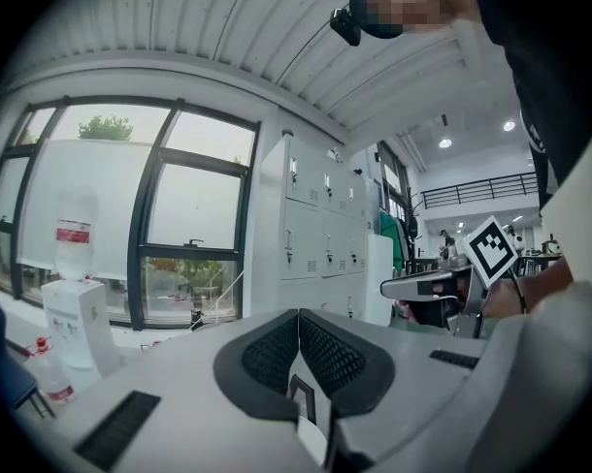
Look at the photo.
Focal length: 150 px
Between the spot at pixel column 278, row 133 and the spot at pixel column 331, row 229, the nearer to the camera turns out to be the spot at pixel column 331, row 229.
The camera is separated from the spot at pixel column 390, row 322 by 1.53 m.
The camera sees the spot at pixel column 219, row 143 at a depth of 1.36 m.
